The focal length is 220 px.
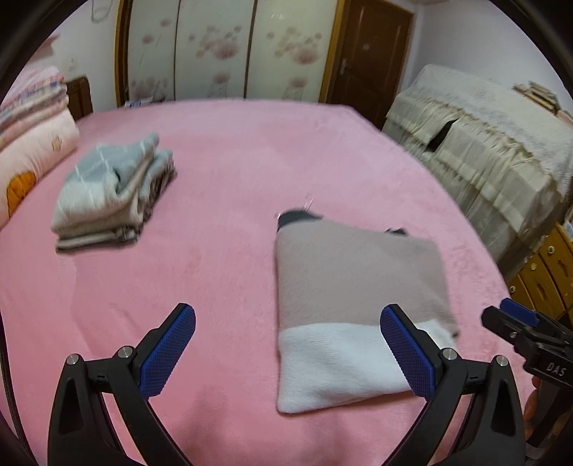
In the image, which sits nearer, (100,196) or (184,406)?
(184,406)

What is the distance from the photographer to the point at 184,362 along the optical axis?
197 millimetres

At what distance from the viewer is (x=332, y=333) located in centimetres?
19.8

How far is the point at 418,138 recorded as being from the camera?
115.4cm

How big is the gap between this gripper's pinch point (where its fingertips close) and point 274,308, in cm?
13.8

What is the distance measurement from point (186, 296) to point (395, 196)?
0.492 metres

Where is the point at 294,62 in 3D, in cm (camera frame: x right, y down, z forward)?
(8.5, -161.5, 149.4)

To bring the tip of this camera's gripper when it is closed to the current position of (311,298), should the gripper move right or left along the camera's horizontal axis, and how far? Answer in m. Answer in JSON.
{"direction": "right", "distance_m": 0.028}

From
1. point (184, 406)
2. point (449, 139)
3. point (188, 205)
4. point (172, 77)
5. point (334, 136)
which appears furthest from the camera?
point (172, 77)

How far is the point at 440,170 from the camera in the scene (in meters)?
0.997

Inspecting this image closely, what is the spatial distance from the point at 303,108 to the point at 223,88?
109.7 cm

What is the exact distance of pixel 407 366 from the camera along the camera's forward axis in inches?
2.78

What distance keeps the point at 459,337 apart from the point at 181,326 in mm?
376

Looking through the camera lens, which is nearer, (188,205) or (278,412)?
(278,412)

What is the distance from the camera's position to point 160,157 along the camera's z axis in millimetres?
391

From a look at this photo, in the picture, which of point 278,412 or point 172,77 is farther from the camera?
point 172,77

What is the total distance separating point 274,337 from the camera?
0.768ft

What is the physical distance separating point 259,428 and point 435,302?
0.253 m

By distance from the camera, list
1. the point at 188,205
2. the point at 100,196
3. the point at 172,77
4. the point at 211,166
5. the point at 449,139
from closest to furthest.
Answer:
the point at 100,196
the point at 188,205
the point at 211,166
the point at 449,139
the point at 172,77

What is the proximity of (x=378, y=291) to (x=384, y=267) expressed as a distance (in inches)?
1.58

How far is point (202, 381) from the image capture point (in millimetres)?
187

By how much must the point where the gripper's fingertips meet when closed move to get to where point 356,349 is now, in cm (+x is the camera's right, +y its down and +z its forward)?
(6.9, 6.8, 5.7)

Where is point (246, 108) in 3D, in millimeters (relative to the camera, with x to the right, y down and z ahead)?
(-199, -701, 988)

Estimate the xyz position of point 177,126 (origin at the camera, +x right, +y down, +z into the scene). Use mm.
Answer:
(-451, -487, 751)

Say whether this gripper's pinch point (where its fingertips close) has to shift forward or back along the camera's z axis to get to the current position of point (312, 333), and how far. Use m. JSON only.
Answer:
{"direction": "forward", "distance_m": 0.069}

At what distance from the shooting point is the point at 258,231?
35.2cm

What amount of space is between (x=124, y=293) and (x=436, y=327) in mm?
400
